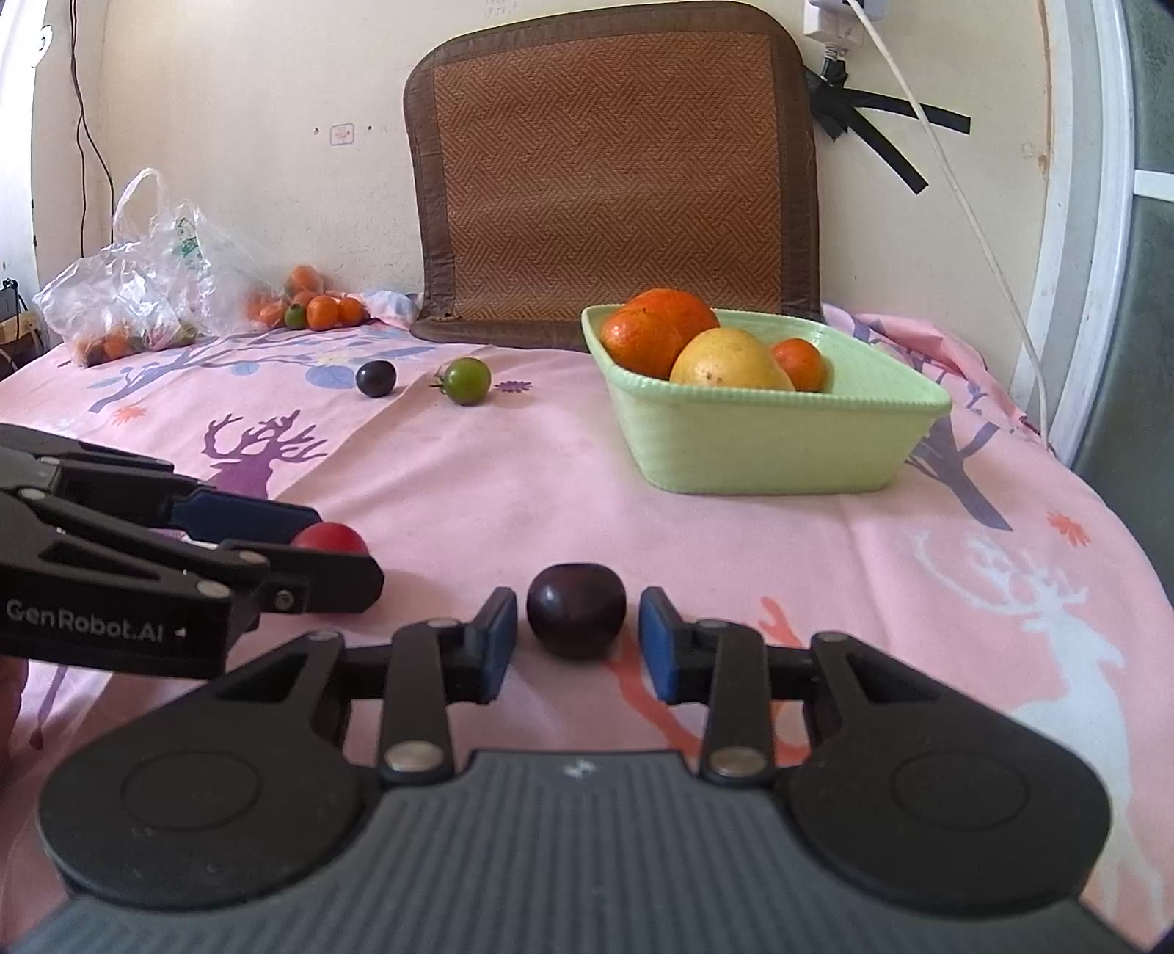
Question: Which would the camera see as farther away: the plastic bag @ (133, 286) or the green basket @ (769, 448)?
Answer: the plastic bag

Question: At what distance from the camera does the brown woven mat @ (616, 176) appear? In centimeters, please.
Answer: 44.7 cm

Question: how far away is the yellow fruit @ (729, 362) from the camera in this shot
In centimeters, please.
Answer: 22.0 cm

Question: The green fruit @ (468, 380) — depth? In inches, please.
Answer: 12.3 in

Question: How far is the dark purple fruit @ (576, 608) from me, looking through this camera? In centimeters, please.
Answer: 14.8 cm

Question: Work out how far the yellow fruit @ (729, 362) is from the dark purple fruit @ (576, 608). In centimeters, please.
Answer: 12.8 cm

